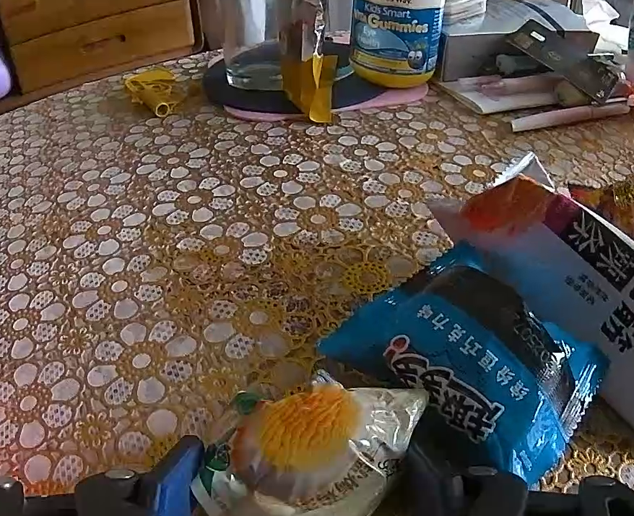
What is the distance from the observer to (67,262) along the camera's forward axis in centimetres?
23.5

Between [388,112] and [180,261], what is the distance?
6.92 inches

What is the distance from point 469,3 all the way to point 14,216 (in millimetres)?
336

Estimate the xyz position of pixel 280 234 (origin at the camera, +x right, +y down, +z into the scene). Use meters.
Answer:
(-0.016, -0.011, 0.243)

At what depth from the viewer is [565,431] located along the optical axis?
0.482ft

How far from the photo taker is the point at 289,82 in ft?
1.065

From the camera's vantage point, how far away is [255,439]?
12.0cm

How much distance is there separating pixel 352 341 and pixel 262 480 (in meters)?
0.066

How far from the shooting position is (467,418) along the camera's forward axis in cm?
14.1

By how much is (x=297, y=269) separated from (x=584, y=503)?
0.529ft

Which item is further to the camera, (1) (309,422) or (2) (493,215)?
(2) (493,215)

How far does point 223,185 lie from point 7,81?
4.235 feet

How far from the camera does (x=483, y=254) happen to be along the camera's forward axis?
18.6 cm

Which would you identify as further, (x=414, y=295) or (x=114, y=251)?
(x=114, y=251)

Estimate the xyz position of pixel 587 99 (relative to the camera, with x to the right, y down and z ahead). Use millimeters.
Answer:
(190, -116, 338)

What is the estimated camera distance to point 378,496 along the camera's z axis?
117mm

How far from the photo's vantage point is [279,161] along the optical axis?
292 millimetres

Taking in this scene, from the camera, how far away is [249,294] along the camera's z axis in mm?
215

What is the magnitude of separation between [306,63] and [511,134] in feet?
0.430

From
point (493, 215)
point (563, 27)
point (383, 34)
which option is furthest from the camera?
point (563, 27)

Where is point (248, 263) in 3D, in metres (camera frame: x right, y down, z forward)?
(-0.029, 0.002, 0.230)

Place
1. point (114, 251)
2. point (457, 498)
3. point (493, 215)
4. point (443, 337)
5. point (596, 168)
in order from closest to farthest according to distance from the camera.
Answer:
point (457, 498) < point (443, 337) < point (493, 215) < point (114, 251) < point (596, 168)

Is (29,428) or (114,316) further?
(114,316)
